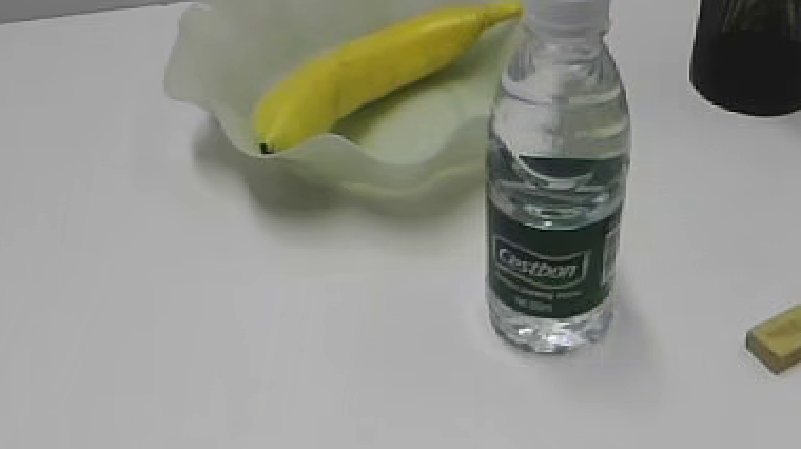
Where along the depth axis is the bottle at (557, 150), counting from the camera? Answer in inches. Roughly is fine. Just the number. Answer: 15
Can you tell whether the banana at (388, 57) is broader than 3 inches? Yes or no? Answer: no
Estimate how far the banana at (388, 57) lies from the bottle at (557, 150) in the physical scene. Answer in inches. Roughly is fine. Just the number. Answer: 8
